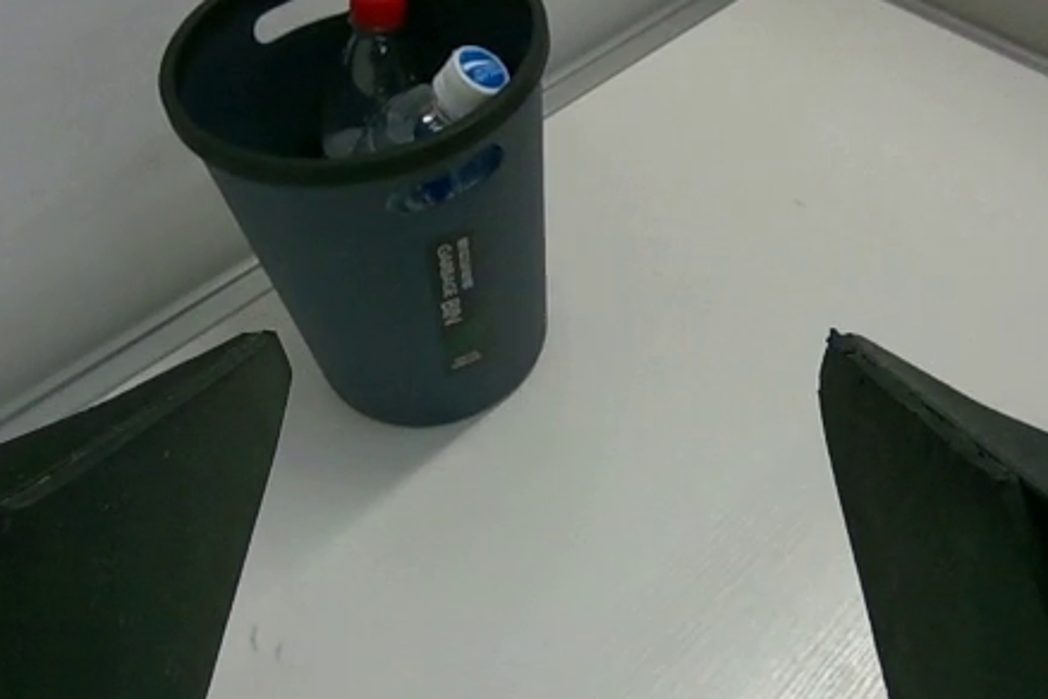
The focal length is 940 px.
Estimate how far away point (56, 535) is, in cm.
8.7
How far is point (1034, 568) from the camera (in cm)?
7.9
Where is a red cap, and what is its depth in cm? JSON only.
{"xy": [376, 8], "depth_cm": 53.4}
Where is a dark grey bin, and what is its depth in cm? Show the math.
Location: (415, 307)
Opposite edges: (216, 181), (541, 181)
Apparent size = 541 − 216 = 325 px
True size ≈ 16.4 cm
Distance = focal length × true size / apparent size = 940 × 16.4 / 325 = 47.4 cm
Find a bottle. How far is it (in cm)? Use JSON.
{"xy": [376, 68], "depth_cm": 54.9}
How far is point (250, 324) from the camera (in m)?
0.673
